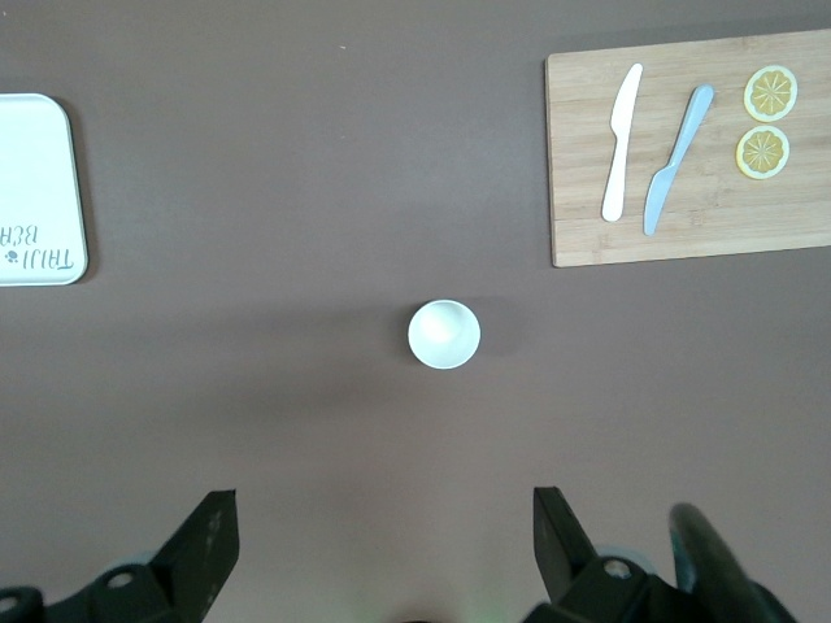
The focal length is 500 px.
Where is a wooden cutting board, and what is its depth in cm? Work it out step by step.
Pixel: (577, 156)
Edges: (683, 43), (700, 256)
Apparent size = sqrt((700 - 683)**2 + (256 - 43)**2) = 214 px
Real size ~ 24.1 cm
Depth = focal length * real size / apparent size = 500 * 24.1 / 214 = 56.3 cm
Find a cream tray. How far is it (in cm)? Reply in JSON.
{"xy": [40, 187], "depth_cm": 59.3}
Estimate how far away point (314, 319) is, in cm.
62.2
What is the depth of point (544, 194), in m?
0.595
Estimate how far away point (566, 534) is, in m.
0.119
